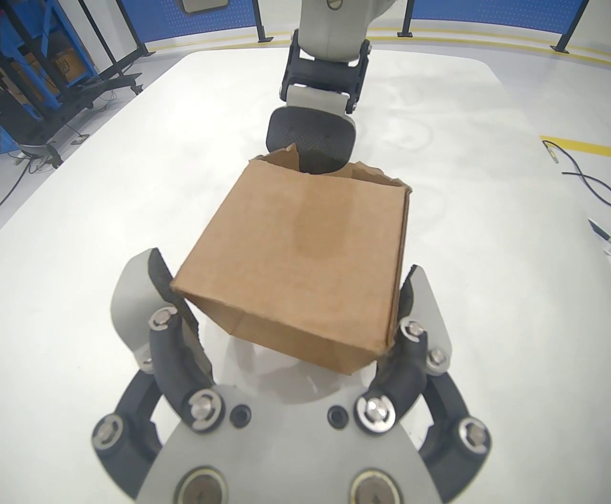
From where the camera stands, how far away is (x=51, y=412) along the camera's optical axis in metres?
0.132

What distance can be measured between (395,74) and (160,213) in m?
0.404

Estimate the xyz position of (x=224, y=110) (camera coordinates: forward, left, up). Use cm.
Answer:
(31.9, 9.6, 20.8)

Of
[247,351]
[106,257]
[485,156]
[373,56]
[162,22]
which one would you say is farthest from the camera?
[162,22]

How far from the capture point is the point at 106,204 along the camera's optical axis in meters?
0.233

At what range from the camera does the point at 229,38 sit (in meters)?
2.402

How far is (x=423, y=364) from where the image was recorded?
0.072 metres

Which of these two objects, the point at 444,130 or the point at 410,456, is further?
the point at 444,130

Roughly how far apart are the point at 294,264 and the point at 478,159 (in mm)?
266

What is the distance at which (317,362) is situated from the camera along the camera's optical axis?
0.132 meters

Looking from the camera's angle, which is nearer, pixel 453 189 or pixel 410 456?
pixel 410 456

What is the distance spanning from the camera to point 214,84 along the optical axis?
37.1cm

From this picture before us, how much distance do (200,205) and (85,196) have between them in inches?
5.73

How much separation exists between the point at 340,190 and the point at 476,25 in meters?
3.311

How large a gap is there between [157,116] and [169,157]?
119mm

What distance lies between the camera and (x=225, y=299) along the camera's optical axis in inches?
3.28

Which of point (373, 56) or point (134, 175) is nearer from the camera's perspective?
point (134, 175)

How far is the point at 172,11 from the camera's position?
7.173 ft

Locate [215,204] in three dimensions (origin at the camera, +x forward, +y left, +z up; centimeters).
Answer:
(22.0, 7.3, 5.0)

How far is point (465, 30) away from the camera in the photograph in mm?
1962

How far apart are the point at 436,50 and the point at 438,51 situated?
0.085ft

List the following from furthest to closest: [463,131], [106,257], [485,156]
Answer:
[463,131] → [485,156] → [106,257]

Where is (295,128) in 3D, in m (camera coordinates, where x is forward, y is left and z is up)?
(0.145, -0.003, 0.083)
